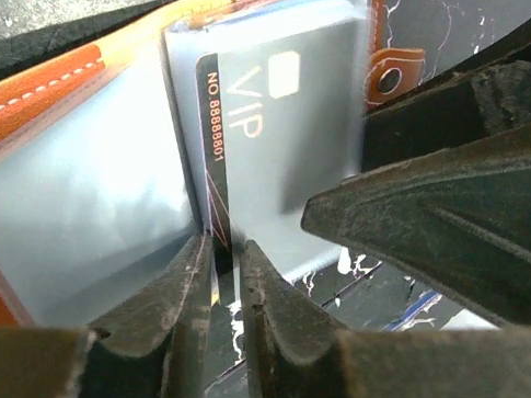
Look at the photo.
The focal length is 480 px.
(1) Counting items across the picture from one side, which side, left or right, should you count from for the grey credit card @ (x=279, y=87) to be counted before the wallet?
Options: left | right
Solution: right
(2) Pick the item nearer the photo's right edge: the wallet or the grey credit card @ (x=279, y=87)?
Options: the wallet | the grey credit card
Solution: the grey credit card
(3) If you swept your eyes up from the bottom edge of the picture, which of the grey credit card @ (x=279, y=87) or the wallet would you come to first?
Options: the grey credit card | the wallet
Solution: the wallet
